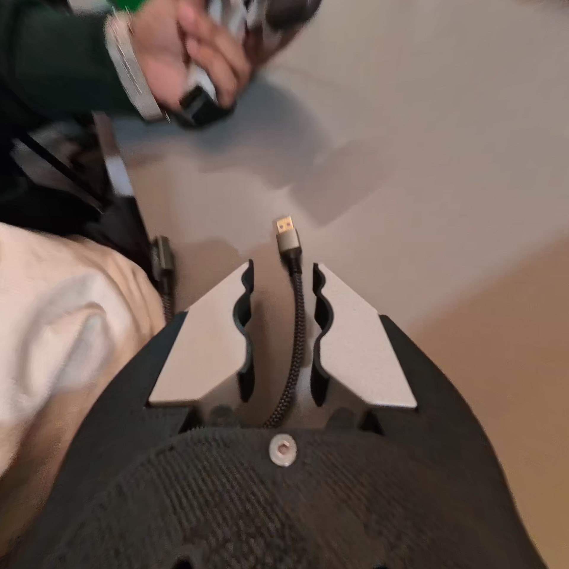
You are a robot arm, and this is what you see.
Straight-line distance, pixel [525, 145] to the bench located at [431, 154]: 6.9 cm.
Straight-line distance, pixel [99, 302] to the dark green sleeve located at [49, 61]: 20.4 cm.
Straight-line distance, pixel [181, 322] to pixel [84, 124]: 195.5 cm.
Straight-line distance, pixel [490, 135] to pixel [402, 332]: 21.8 cm.
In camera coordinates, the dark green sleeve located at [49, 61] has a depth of 19.9 cm.
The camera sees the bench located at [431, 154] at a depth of 19.6 cm.
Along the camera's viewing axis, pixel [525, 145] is 18.8 cm out.
